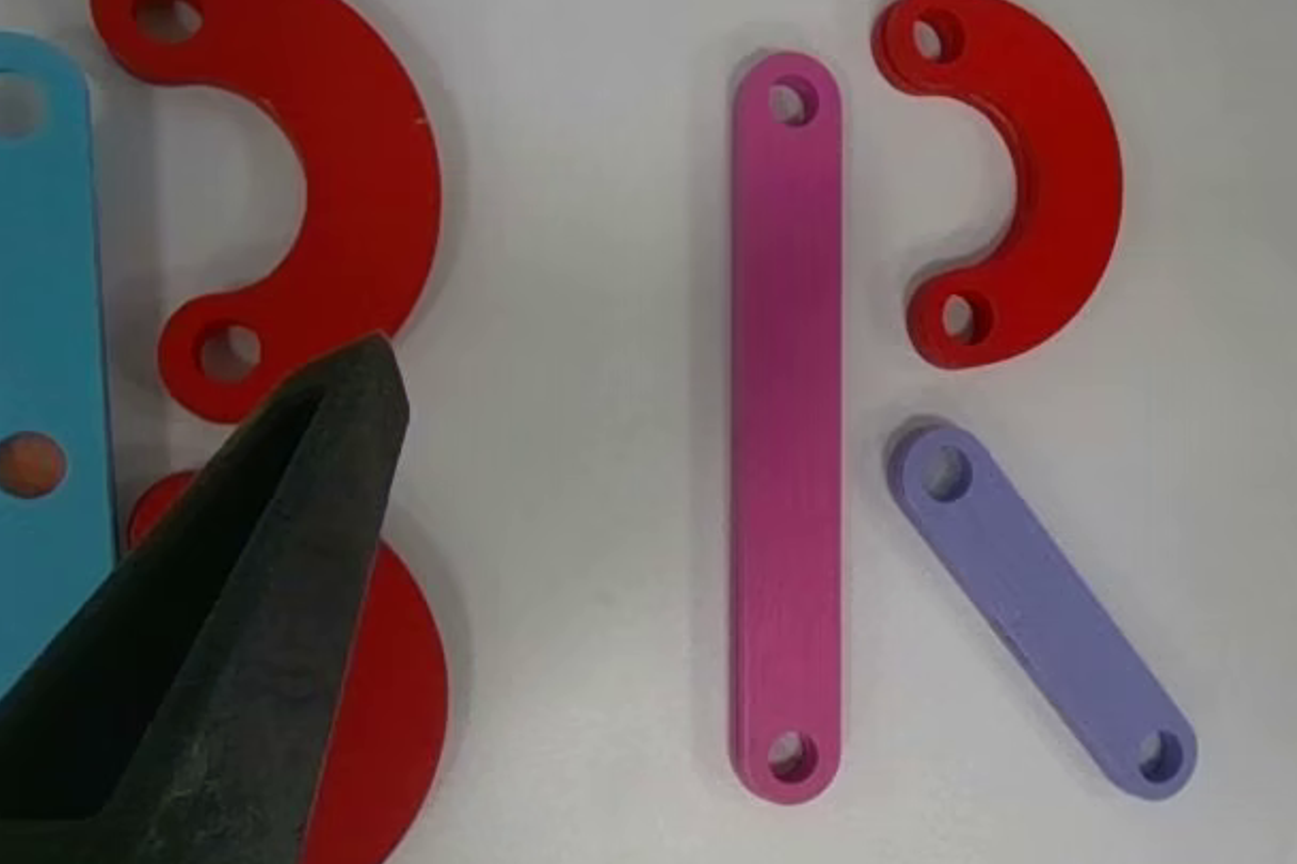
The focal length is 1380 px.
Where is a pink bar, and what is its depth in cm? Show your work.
Location: (792, 109)
Edge pixels: (787, 54), (787, 803)
Apparent size = 803 - 54 = 749 px
Real size ≈ 12.9 cm
Distance from the camera = focal length * real size / apparent size = 1380 * 12.9 / 749 = 23.8 cm
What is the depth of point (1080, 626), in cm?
25.8
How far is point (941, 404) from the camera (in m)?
0.255
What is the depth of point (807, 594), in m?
0.239
